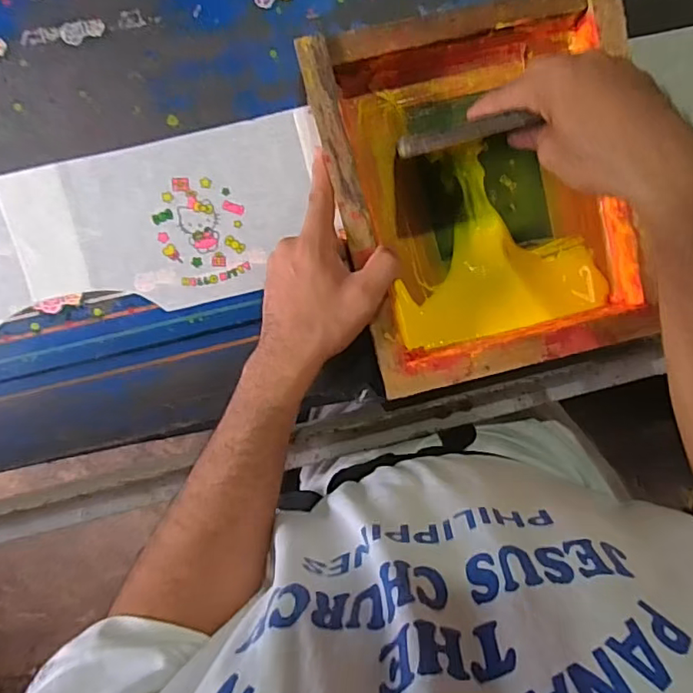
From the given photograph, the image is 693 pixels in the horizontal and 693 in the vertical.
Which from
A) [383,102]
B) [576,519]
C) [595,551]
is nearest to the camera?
[595,551]

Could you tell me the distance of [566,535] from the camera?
30.5 centimetres

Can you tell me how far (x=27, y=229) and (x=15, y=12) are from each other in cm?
17.1

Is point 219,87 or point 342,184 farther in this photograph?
point 219,87

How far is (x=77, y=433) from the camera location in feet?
1.721

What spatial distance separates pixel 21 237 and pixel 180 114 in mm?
162

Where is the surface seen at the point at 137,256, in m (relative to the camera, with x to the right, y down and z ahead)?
(-0.167, -0.078, 0.481)

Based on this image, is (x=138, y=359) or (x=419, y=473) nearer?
(x=419, y=473)

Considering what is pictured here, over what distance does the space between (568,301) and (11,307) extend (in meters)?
0.465

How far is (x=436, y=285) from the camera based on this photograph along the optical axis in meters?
0.469

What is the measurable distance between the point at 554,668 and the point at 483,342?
0.831ft

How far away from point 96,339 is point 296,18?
31.6 cm

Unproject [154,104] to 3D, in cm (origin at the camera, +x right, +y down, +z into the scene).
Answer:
(-15.1, -20.1, 46.2)

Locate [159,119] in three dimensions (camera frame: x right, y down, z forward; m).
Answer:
(-0.148, -0.189, 0.464)

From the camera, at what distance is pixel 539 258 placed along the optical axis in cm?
45.7

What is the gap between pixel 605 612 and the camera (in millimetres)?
240

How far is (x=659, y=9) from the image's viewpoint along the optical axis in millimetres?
428

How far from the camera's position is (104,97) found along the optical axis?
463 millimetres

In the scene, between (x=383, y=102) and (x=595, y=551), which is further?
(x=383, y=102)

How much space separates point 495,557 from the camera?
29.3 centimetres

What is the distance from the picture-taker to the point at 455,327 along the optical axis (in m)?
0.469

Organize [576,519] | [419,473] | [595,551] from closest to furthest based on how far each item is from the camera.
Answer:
[595,551]
[576,519]
[419,473]

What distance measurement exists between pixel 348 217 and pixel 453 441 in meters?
0.222
